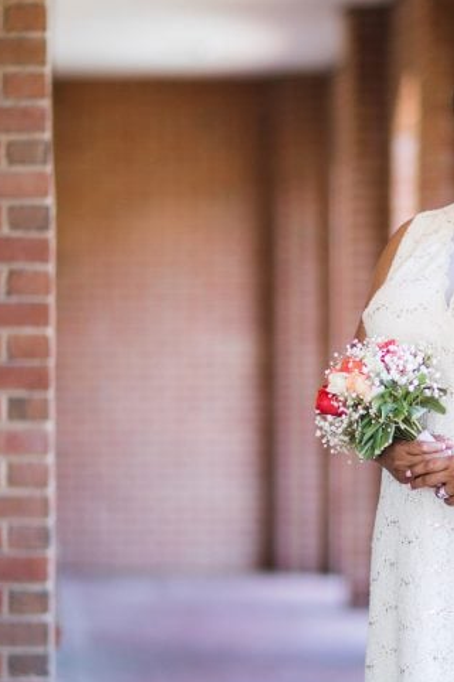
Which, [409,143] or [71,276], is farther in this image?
[71,276]

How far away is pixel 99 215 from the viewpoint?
16969mm

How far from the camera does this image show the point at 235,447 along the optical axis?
16870mm

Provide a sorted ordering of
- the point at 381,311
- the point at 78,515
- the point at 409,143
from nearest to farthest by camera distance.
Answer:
the point at 381,311
the point at 409,143
the point at 78,515

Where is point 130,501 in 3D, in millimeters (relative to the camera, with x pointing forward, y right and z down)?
(16744, -794, 1323)

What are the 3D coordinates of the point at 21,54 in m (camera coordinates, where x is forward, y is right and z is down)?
(5.47, -0.54, -0.76)

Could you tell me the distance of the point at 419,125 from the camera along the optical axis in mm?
11356

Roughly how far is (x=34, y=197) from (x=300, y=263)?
11540mm

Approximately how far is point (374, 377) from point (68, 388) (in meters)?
13.0

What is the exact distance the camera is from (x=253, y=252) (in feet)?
56.2

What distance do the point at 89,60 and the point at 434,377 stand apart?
41.5ft

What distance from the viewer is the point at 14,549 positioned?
541cm

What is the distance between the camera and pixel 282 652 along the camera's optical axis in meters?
11.3

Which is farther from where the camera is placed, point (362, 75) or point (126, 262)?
point (126, 262)

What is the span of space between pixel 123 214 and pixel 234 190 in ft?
3.10

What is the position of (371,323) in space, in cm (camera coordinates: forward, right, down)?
(415, 29, -4)

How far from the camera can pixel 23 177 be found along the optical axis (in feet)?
17.9

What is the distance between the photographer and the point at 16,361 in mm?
5436

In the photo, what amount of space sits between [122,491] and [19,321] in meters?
11.4

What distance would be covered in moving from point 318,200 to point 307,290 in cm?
75

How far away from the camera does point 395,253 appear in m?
4.23

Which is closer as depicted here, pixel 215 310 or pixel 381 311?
pixel 381 311

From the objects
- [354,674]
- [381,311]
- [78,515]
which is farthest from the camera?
[78,515]
